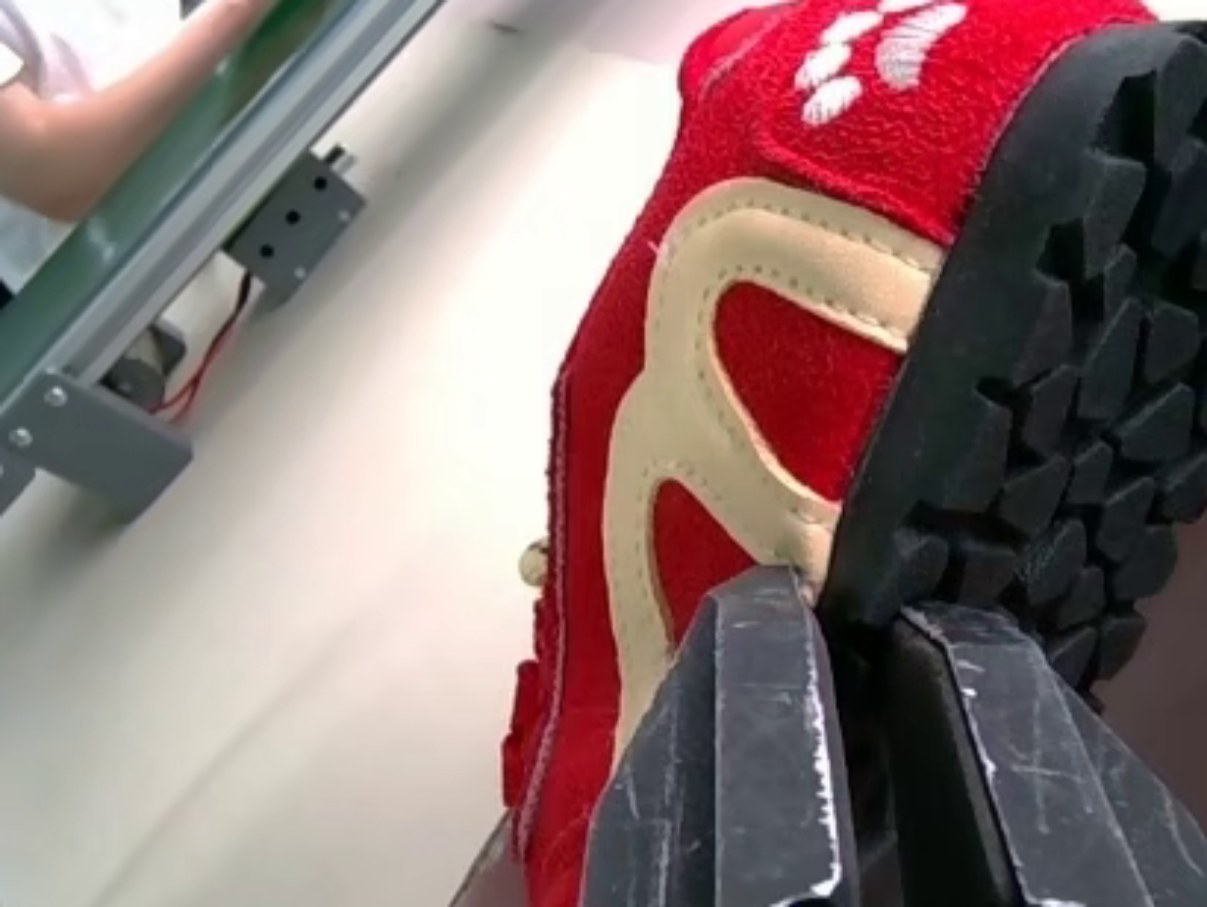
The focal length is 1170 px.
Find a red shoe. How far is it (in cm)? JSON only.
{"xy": [911, 343], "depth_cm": 9.7}
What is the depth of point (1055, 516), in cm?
11.4
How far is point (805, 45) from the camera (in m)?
0.11
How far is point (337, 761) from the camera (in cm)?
34.8
